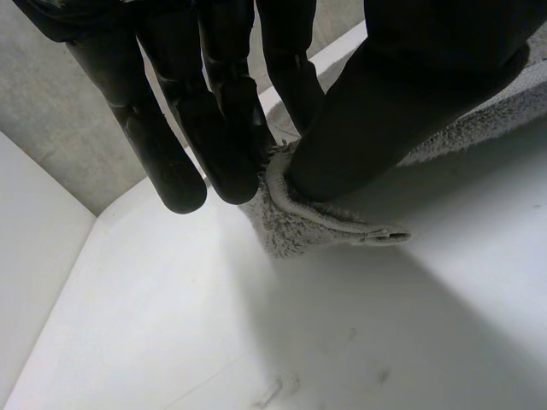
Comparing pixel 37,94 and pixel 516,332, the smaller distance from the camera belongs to pixel 516,332.
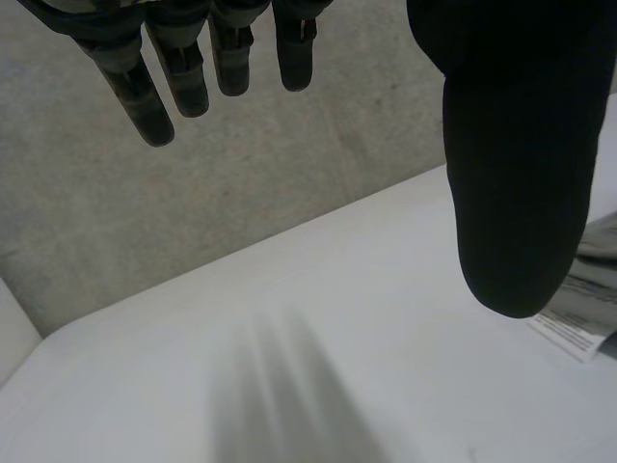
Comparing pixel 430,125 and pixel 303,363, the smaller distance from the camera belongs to pixel 303,363.
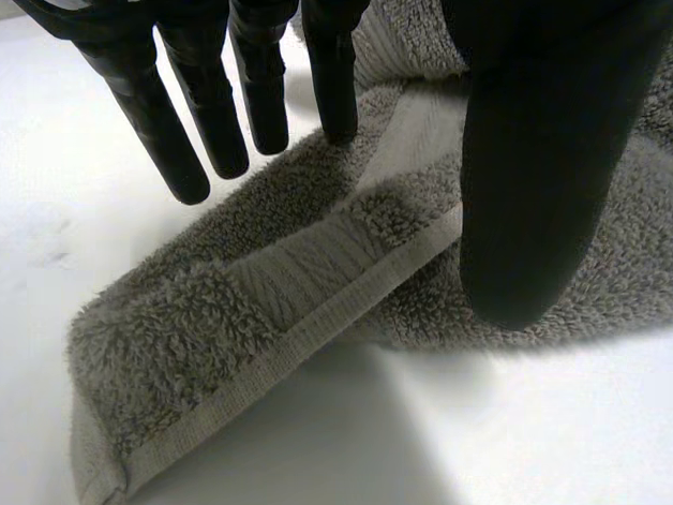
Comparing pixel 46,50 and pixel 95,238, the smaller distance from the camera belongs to pixel 95,238.
